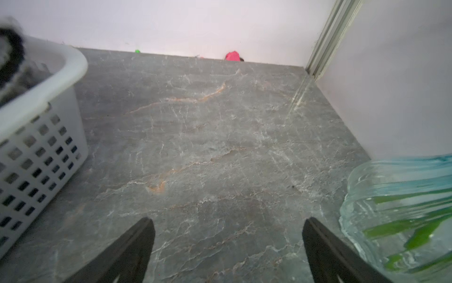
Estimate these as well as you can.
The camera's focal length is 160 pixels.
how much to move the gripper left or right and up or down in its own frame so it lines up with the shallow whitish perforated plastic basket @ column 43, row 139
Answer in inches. Move 5.7 inches left and 1.3 inches up.
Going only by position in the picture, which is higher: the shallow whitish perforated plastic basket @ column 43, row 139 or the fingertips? The shallow whitish perforated plastic basket @ column 43, row 139 is higher in the picture.
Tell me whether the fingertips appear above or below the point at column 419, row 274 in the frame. In the frame, the fingertips are above the point at column 419, row 274.
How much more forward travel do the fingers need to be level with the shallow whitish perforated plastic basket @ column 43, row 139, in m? I'd say 0.046 meters.
